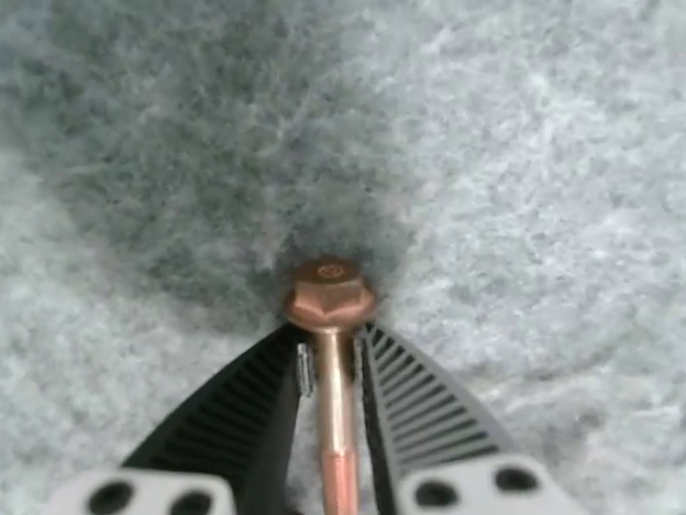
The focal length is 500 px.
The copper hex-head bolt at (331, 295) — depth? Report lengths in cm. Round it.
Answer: Somewhere near 10 centimeters.
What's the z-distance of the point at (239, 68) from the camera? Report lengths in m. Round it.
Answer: I'd say 0.09 meters.
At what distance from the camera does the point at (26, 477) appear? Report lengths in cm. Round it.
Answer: That's 12 centimeters.
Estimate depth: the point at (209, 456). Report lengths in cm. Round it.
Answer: Looks like 8 centimeters.
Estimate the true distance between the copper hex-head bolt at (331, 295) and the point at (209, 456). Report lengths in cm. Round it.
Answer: Roughly 4 centimeters.
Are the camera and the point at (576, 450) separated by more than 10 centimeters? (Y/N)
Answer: Y
